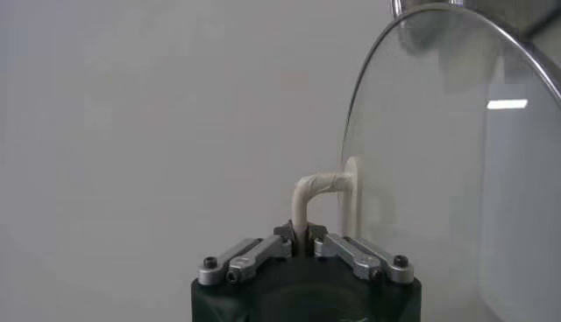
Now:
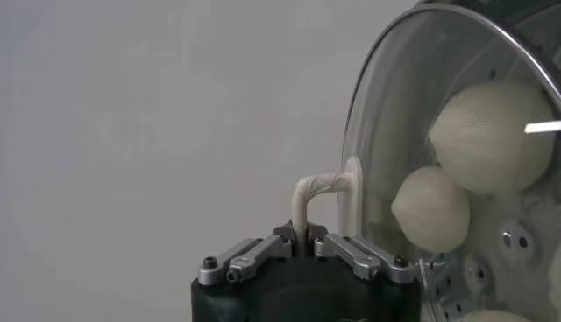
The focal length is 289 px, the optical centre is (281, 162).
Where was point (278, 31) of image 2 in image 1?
out of view
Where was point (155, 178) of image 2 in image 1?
[219, 11]
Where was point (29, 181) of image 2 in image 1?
[121, 19]
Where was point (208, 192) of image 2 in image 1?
[263, 23]
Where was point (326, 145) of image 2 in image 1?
out of view
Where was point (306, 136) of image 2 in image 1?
out of view
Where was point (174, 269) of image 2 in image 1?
[238, 93]
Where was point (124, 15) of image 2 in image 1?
out of view
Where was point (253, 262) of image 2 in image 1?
on the gripper
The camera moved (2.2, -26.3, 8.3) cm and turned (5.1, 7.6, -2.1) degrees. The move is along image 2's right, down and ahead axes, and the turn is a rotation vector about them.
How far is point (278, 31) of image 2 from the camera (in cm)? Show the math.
In image 1: out of view, so can't triangulate
Depth by eye ≈ 44.6 cm
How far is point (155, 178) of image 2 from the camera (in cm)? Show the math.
In image 1: (219, 11)
Lens distortion: small
Without the rotation = (219, 11) rotated by (-5.1, -7.6, 2.1) degrees = (186, 35)
Disparity in y = 35 - 178 = -143 px
Pixels from centre = 35 - 162 = -127 px
Depth = (focal length × move down - pixels from centre × move ahead) / disparity = (289 × (-26.3) - (-127) × 8.3) / (-143) = (-7600.7 - (-1054.1)) / (-143) = -6546.6 / (-143) = 45.8 cm
